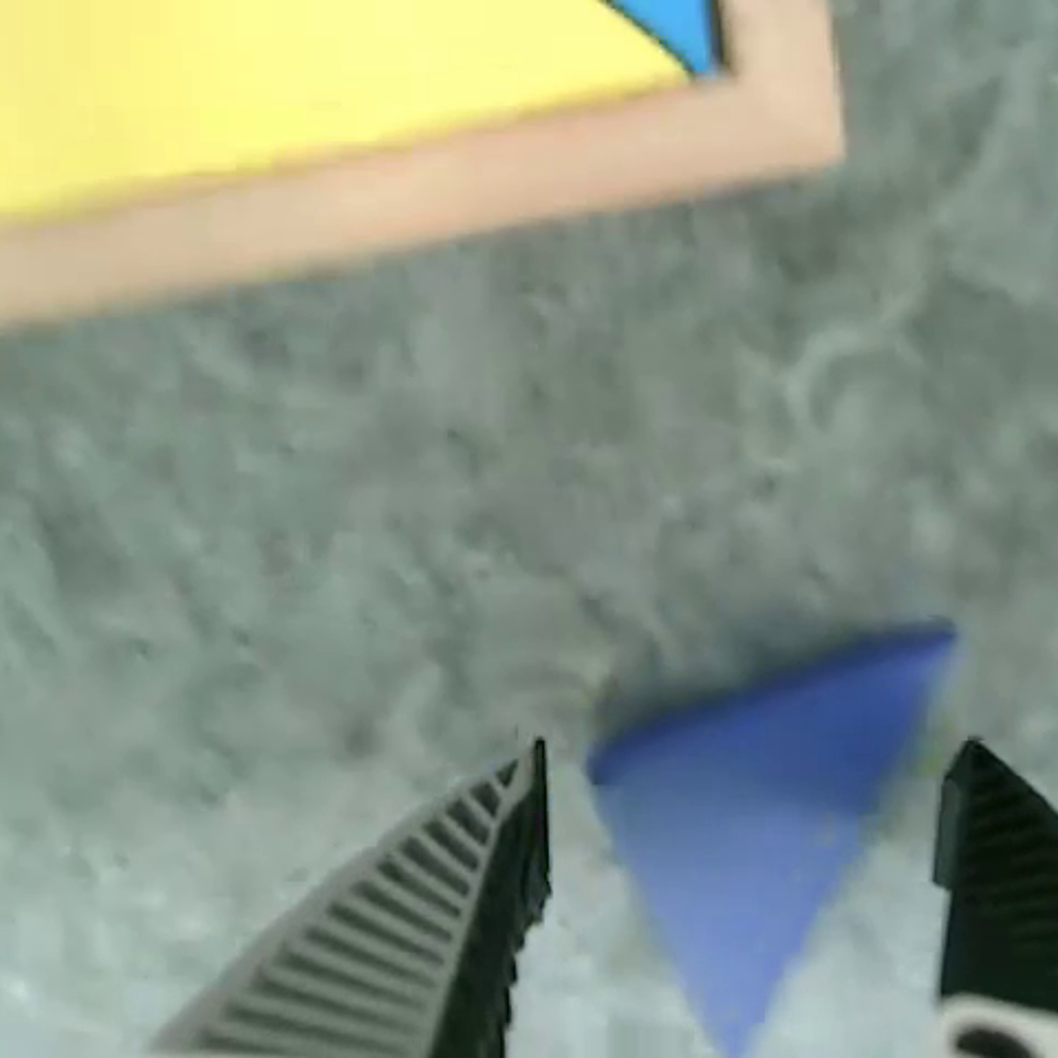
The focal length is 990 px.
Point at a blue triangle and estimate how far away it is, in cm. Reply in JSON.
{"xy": [739, 799], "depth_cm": 14.5}
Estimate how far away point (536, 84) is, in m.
0.099
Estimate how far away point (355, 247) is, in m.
0.110
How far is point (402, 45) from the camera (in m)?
0.098
